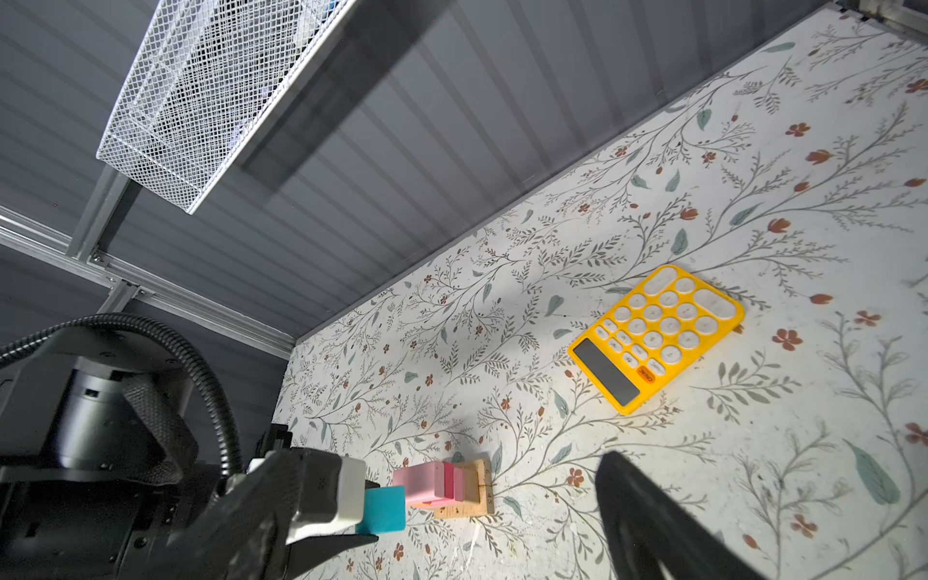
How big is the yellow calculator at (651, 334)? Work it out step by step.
True size ≈ 13.9 cm
Opposite edges: (594, 383), (710, 286)
Apparent size = √((710 - 594)² + (383 - 286)²) = 151 px
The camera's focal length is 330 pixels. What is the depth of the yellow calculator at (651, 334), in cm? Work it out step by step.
Depth = focal length · true size / apparent size = 330 · 13.9 / 151 = 30.4 cm
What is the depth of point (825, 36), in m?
0.353
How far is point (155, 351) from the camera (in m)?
0.193
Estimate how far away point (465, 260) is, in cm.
58.1
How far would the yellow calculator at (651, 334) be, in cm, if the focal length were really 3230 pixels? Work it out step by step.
Depth = focal length · true size / apparent size = 3230 · 13.9 / 151 = 297.3 cm
